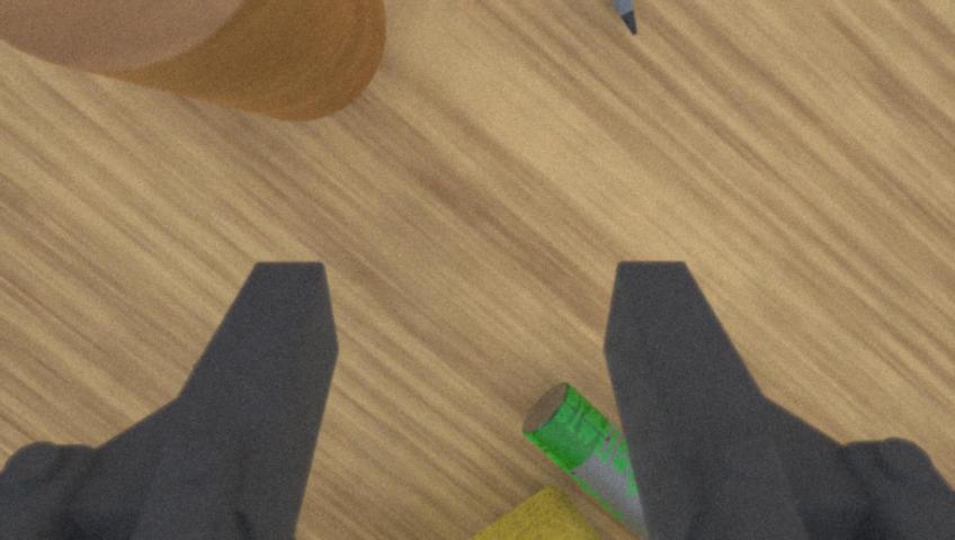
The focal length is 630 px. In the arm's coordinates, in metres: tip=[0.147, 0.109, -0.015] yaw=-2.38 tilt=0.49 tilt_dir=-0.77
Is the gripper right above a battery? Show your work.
Battery: at (587, 451)
Spot straight below the gripper: (474, 269)
Gap right in the picture ≈ 0.023 m
Gap up in the picture ≈ -0.035 m
Picture right, in the arm's axes = (cos(yaw), sin(yaw)) = (cos(-2.38), sin(-2.38)) = (-0.724, -0.690)
Picture up, in the arm's axes = (-sin(yaw), cos(yaw)) = (0.690, -0.724)
Move = gap right × picture right + gap up × picture up = 0.023 × (-0.724, -0.690) + (-0.035) × (0.690, -0.724) = (-0.041, 0.009) m
Goal = tip + move = (0.147, 0.109) + (-0.041, 0.009) = (0.106, 0.118) m
Length of the move = √((-0.041)² + 0.009²) = 0.042 m
Lined up (within 0.02 m)? 0.042 ≥ 0.02, so no
